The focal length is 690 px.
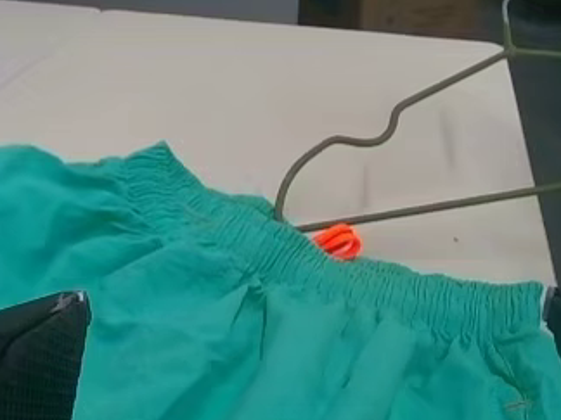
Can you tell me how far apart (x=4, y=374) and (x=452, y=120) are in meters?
0.441

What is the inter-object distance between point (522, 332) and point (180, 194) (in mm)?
181

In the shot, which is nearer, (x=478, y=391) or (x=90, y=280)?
(x=478, y=391)

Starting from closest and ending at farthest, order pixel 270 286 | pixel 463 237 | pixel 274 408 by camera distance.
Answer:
pixel 274 408, pixel 270 286, pixel 463 237

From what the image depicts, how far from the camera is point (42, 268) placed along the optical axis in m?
0.302

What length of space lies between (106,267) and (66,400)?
215 mm

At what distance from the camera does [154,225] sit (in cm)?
32.8

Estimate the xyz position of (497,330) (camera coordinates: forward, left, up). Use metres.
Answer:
(0.269, -0.086, -0.048)

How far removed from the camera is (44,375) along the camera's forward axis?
8.4 cm

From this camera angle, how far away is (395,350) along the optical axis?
249 millimetres

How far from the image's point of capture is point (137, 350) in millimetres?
246

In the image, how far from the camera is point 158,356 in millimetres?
243

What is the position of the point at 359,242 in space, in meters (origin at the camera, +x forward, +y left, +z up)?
(0.331, -0.038, -0.016)

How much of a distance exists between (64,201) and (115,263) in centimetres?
5.2

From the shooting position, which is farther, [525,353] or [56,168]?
[56,168]

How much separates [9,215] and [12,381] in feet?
0.879

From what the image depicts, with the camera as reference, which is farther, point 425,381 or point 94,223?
point 94,223

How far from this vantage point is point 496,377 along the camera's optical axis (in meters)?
0.249

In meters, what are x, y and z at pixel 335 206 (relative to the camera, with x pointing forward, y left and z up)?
(0.370, -0.029, 0.002)

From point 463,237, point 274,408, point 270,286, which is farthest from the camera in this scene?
point 463,237

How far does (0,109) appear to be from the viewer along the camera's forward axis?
48.5 cm

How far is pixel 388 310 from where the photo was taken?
0.280 meters

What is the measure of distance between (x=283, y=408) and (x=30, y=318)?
0.152m
